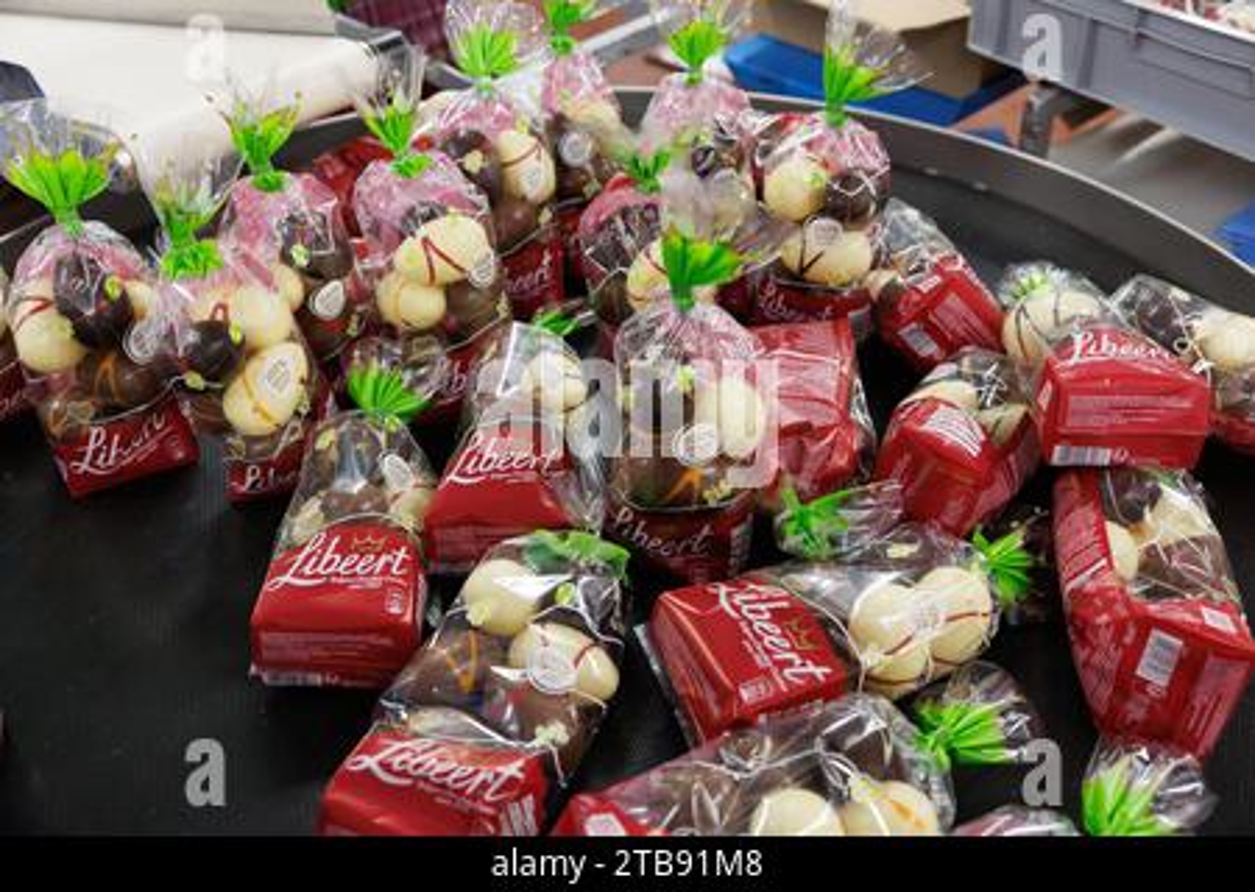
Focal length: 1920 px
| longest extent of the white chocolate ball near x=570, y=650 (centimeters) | 4.5 |
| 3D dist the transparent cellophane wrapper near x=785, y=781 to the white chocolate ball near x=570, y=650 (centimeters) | 10.7 |
